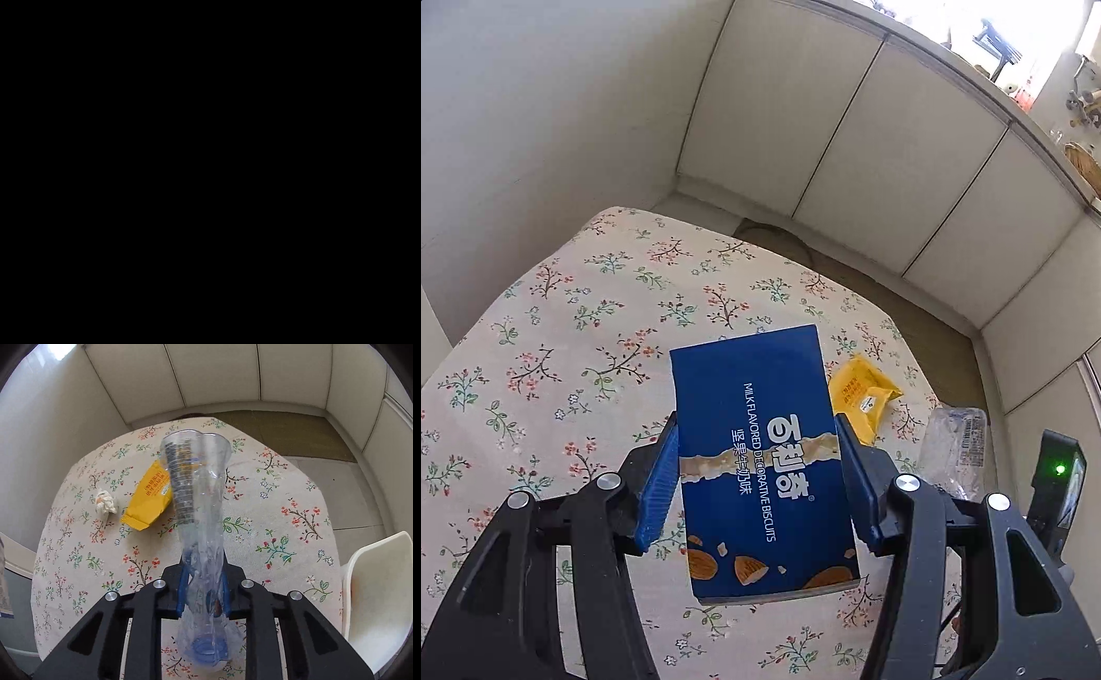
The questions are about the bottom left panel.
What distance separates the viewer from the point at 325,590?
114mm

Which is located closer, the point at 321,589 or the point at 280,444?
the point at 321,589

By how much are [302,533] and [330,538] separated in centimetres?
4.0

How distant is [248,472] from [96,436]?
78.2 cm

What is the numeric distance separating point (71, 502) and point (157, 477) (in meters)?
0.232

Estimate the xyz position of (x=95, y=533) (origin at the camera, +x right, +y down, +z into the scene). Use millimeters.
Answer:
(-173, 29, 212)

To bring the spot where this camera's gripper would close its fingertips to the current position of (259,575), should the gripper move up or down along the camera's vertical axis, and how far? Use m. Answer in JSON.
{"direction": "down", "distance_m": 0.023}

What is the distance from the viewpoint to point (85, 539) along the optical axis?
0.211 metres

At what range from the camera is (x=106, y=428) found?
648 millimetres

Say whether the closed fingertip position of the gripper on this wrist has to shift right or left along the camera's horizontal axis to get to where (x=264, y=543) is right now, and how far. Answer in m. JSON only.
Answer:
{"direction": "right", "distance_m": 0.064}

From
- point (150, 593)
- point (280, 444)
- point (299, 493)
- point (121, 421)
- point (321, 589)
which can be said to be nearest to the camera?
point (150, 593)

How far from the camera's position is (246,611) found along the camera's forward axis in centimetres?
6.3

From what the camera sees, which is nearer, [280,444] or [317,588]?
[317,588]

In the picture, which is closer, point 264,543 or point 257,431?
point 264,543

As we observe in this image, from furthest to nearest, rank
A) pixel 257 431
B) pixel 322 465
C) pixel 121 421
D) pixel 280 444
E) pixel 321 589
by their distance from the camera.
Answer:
1. pixel 121 421
2. pixel 257 431
3. pixel 280 444
4. pixel 322 465
5. pixel 321 589

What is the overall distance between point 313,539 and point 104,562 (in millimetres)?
268

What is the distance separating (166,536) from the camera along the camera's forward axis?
0.184 metres

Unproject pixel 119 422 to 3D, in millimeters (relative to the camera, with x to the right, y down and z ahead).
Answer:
(-504, -553, 735)

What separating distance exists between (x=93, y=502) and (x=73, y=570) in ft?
0.417

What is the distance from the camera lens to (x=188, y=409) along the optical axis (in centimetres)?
74.7

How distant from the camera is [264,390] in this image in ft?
1.886

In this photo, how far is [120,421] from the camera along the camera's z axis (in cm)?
74.6

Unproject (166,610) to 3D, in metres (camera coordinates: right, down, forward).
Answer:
(-0.017, 0.044, 0.063)

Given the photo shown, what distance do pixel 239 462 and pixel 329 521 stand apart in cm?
15.0

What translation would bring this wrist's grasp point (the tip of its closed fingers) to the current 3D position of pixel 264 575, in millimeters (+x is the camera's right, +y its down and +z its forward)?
(60, 24, 13)

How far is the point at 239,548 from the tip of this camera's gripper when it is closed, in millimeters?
48

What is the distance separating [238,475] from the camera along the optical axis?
205 mm
